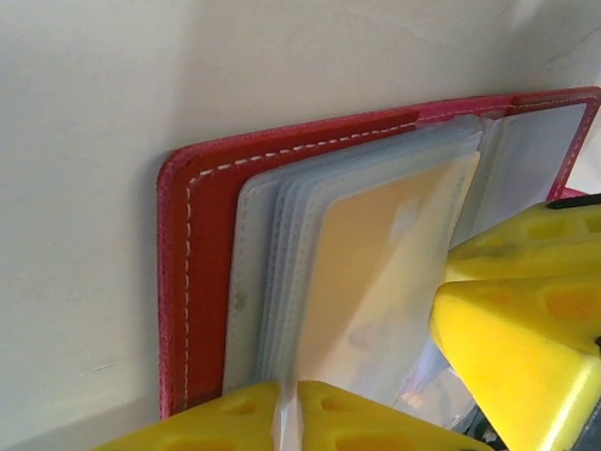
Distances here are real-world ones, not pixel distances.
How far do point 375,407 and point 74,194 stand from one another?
0.056 meters

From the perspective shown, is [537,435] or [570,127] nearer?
[537,435]

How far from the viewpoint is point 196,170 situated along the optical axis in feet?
0.205

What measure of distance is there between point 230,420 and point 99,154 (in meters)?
0.044

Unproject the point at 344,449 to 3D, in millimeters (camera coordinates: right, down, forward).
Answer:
(6, 32, 68)

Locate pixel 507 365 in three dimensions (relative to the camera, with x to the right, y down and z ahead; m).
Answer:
(0.041, 0.028, 0.097)

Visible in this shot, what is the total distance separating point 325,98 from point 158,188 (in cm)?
3.3

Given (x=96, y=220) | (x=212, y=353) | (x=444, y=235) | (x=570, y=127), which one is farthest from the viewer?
(x=570, y=127)

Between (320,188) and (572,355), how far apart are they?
0.053 m

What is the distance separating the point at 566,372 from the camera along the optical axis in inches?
3.35

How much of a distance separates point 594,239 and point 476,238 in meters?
0.026

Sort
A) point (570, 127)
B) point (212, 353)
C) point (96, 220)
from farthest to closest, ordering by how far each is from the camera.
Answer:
1. point (570, 127)
2. point (212, 353)
3. point (96, 220)

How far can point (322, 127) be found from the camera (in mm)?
78

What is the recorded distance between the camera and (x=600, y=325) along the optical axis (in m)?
0.088

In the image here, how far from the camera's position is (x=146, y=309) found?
0.073 m

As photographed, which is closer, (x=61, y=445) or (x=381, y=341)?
(x=61, y=445)

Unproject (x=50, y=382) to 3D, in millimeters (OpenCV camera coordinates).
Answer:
(-36, 23, 66)

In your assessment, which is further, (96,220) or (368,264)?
(368,264)

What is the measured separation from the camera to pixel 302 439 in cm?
7.0

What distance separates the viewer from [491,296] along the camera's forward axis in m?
0.104

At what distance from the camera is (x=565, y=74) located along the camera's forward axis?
0.152m

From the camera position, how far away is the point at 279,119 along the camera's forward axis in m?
0.074

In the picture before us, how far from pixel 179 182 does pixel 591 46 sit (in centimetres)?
15.4
